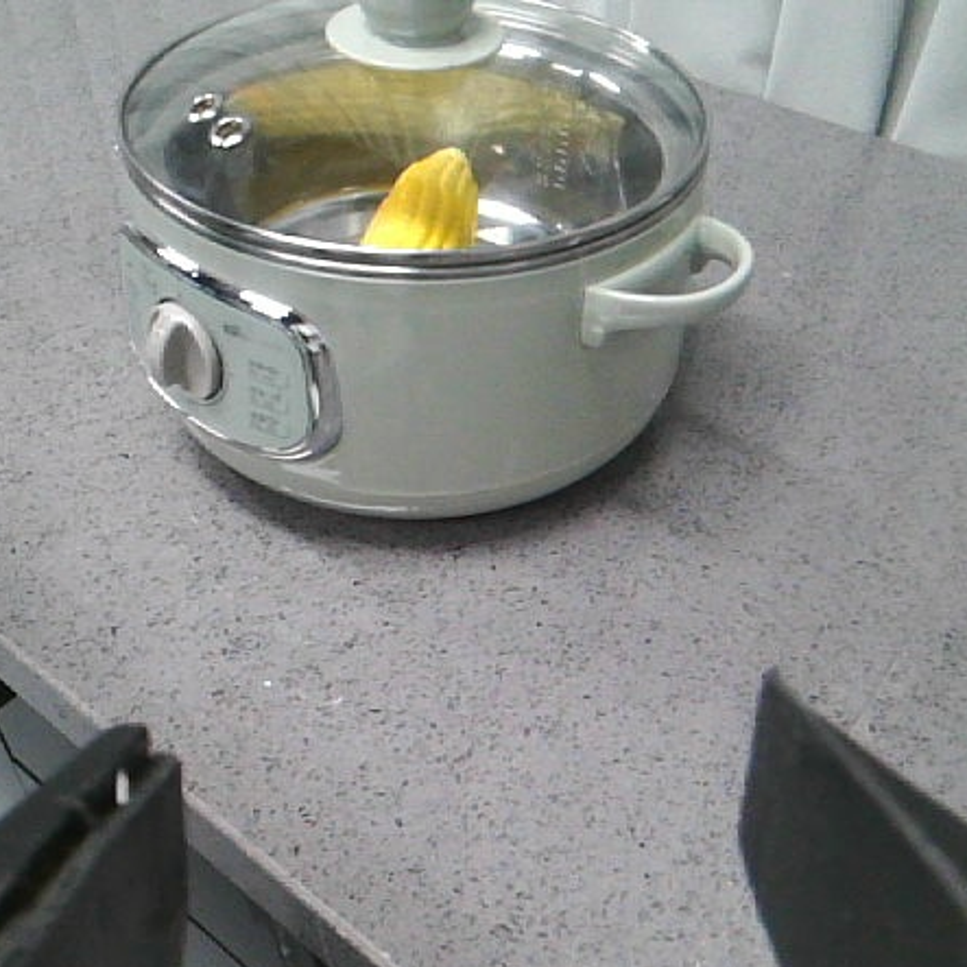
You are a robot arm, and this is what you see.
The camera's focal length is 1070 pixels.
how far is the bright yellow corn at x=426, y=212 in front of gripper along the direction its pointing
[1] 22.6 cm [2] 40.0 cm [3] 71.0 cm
2
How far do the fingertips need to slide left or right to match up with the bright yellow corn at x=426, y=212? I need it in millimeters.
Left 11 mm.
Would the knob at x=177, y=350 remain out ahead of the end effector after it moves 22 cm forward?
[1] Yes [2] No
1
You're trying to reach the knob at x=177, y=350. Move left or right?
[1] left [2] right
1
